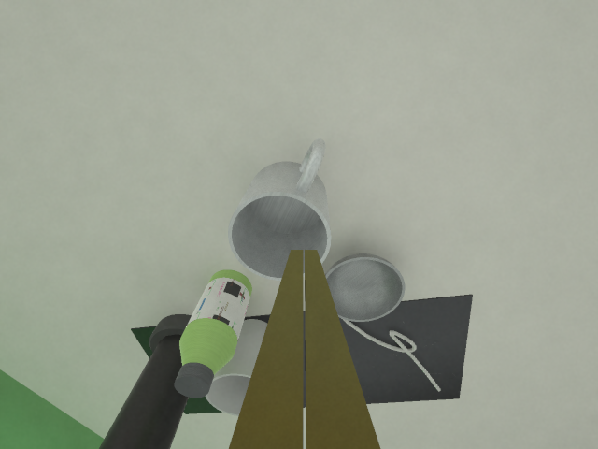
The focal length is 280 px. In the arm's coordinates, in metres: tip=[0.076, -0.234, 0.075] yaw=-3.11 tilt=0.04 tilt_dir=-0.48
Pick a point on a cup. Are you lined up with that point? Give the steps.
Cup: at (241, 364)
Where the gripper would land: (308, 182)
Gap right in the picture ≈ -0.071 m
Gap up in the picture ≈ -0.181 m
Picture right, in the arm's axes = (cos(yaw), sin(yaw)) = (cos(-3.11), sin(-3.11)) = (-1.000, -0.032)
Picture up, in the arm's axes = (-sin(yaw), cos(yaw)) = (0.032, -1.000)
Move = gap right × picture right + gap up × picture up = -0.071 × (-1.000, -0.032) + (-0.181) × (0.032, -1.000) = (0.065, 0.183) m
Goal = tip + move = (0.076, -0.234) + (0.065, 0.183) = (0.141, -0.051) m
Length of the move = √(0.065² + 0.183²) = 0.194 m
Lined up (within 0.02 m)? 0.194 ≥ 0.02, so no
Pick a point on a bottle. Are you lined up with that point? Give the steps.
Bottle: at (212, 332)
Where the gripper would land: (308, 182)
Gap right in the picture ≈ -0.087 m
Gap up in the picture ≈ -0.114 m
Picture right, in the arm's axes = (cos(yaw), sin(yaw)) = (cos(-3.11), sin(-3.11)) = (-1.000, -0.032)
Picture up, in the arm's axes = (-sin(yaw), cos(yaw)) = (0.032, -1.000)
Move = gap right × picture right + gap up × picture up = -0.087 × (-1.000, -0.032) + (-0.114) × (0.032, -1.000) = (0.083, 0.117) m
Goal = tip + move = (0.076, -0.234) + (0.083, 0.117) = (0.159, -0.117) m
Length of the move = √(0.083² + 0.117²) = 0.143 m
Lined up (within 0.02 m)? 0.143 ≥ 0.02, so no
